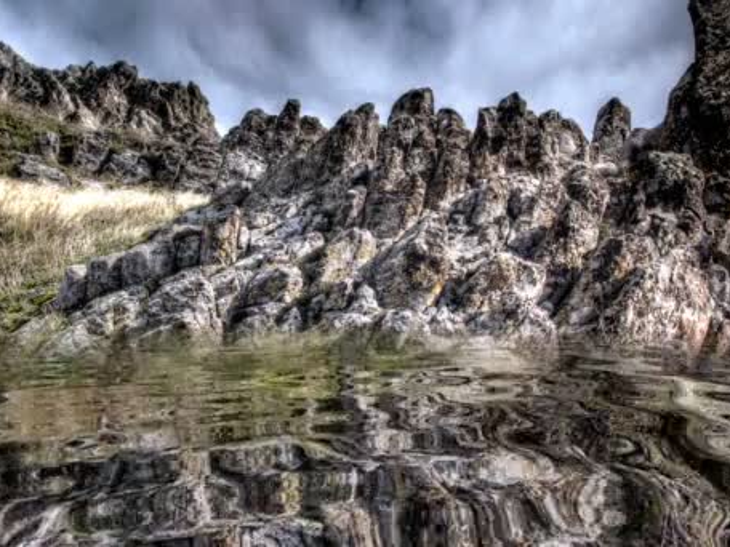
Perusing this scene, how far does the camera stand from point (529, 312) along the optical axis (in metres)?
5.53

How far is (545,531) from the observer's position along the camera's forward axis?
4.10 ft

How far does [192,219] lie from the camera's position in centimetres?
976

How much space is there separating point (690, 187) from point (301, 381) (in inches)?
246

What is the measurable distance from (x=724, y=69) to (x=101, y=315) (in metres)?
8.76

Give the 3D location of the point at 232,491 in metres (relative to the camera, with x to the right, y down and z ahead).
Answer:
(-0.33, 0.55, 1.45)

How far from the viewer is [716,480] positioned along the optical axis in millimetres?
1533

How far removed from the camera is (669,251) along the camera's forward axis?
633cm

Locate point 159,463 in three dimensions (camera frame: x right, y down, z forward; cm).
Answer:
(-60, 55, 166)

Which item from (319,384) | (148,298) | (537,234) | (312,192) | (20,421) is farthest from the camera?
(312,192)

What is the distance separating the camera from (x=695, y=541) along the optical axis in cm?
121

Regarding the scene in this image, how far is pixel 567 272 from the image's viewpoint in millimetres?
6561

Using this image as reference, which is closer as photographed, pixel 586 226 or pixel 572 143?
pixel 586 226

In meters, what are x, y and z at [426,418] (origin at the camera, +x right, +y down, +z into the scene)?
(0.22, 0.53, 2.16)

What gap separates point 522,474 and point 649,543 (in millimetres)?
388

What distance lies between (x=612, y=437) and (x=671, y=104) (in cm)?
860

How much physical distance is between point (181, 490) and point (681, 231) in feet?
22.8

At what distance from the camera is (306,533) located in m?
1.25

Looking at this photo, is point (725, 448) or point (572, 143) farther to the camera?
point (572, 143)

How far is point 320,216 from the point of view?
333 inches

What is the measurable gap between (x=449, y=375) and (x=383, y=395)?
2.27ft

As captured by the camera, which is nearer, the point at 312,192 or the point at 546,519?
the point at 546,519

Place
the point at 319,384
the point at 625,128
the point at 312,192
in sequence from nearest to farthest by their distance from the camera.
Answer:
1. the point at 319,384
2. the point at 312,192
3. the point at 625,128
